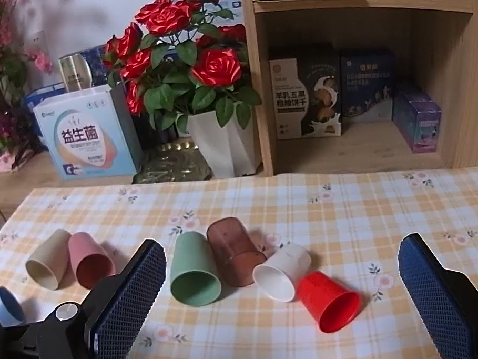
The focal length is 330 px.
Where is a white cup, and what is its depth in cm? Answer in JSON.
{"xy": [280, 275], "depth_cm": 42.9}
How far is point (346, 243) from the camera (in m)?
0.506
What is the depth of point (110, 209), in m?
0.633
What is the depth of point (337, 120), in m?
0.844
